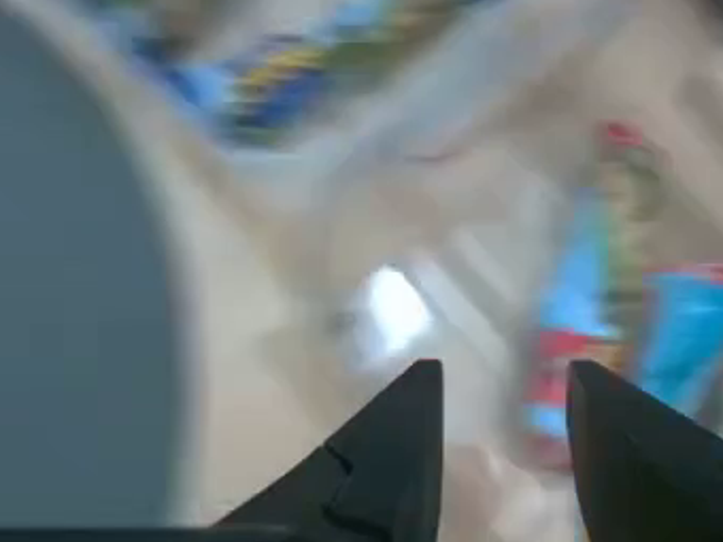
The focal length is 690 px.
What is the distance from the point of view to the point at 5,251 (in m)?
0.26

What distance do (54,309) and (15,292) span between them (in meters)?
0.01

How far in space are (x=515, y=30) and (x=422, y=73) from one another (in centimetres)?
4.7

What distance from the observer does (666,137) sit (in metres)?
0.28

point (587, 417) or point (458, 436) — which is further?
point (458, 436)

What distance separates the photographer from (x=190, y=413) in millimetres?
247

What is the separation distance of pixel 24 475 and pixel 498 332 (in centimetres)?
16.8

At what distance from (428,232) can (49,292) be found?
136mm

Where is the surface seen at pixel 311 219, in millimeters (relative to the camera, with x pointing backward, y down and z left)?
(-265, -19, 18)

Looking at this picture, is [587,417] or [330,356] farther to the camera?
[330,356]

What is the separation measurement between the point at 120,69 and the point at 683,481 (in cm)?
26.2

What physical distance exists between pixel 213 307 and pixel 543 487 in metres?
0.14

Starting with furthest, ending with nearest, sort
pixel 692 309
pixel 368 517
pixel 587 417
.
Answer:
pixel 692 309 → pixel 587 417 → pixel 368 517

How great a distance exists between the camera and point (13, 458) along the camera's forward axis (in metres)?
0.24

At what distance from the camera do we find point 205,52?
272 mm

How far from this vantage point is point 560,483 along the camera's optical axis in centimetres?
24.7

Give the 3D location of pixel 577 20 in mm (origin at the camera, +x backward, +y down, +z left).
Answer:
(-289, -108, -93)

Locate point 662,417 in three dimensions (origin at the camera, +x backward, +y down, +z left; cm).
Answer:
(-8.0, 1.8, -3.6)

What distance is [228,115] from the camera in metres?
0.25

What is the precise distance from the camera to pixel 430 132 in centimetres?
27.4

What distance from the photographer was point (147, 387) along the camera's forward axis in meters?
0.25

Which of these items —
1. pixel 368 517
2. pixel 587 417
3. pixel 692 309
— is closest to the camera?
pixel 368 517

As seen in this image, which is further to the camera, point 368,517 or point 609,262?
point 609,262
